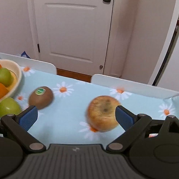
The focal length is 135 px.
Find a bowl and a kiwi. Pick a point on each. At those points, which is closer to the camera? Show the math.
Bowl: at (18, 74), depth ≈ 35.8 cm
Kiwi: at (41, 97), depth ≈ 29.0 cm
Compare the depths: 29.0 < 35.8
Closer to the camera: kiwi
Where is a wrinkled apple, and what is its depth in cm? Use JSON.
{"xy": [102, 113], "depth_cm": 23.7}
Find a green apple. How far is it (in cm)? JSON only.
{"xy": [8, 107], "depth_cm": 25.1}
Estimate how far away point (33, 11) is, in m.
1.21
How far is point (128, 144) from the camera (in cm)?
5.7
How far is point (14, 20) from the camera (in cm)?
106.9
